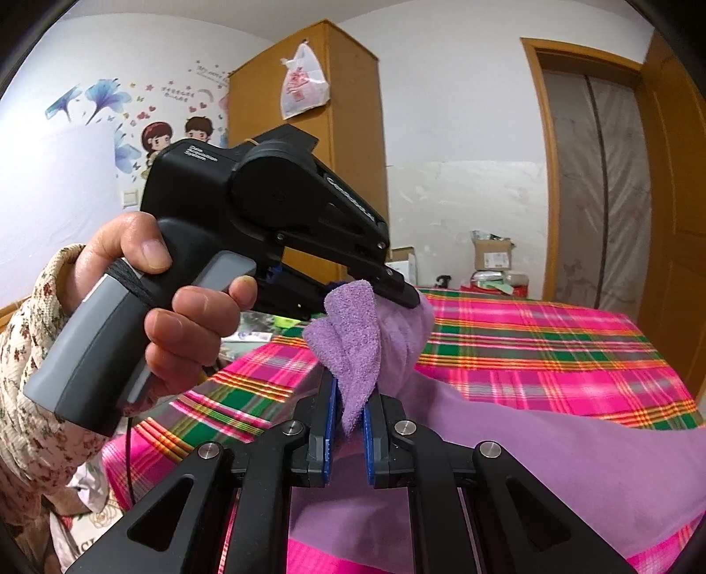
**Question:** Camera-to-pixel (x=521, y=176) range? Report lengths in centimetres. Reply in plain English.
**Answer:** In this image, the depth of pixel (x=521, y=176) is roughly 110.3 centimetres.

**Question:** Pixel (x=310, y=124) and pixel (x=264, y=304): distance? Report lengths in centimetres. Reply in plain English.
**Answer:** Between pixel (x=310, y=124) and pixel (x=264, y=304), the distance is 119.4 centimetres.

**Question:** So how far away from us is pixel (x=310, y=124) in this picture? Report lengths in centimetres. Reply in plain English.
**Answer:** Measured from the camera, pixel (x=310, y=124) is 104.5 centimetres away.

**Question:** depth from camera for pixel (x=271, y=144)
Report lengths in centimetres. Reply in plain English.
**Answer:** The camera is separated from pixel (x=271, y=144) by 9.4 centimetres.

**Question:** Checking: how far is pixel (x=264, y=304) from my camera right now? Report lengths in centimetres. Reply in plain English.
**Answer:** The scene depth at pixel (x=264, y=304) is 18.4 centimetres.

**Question:** I'd like to know the distance between pixel (x=521, y=176) and pixel (x=477, y=265). Report lengths in centimetres. Reply in plain English.
**Answer:** The estimated distance from pixel (x=477, y=265) to pixel (x=521, y=176) is 55.7 centimetres.

**Question:** how about pixel (x=541, y=262), is it farther than 180 centimetres from the camera
Reply YES or NO.
**Answer:** NO

**Question:** need distance pixel (x=271, y=144) to pixel (x=541, y=262)
Report lengths in centimetres. Reply in plain English.
**Answer:** Pixel (x=271, y=144) and pixel (x=541, y=262) are 151.9 centimetres apart.

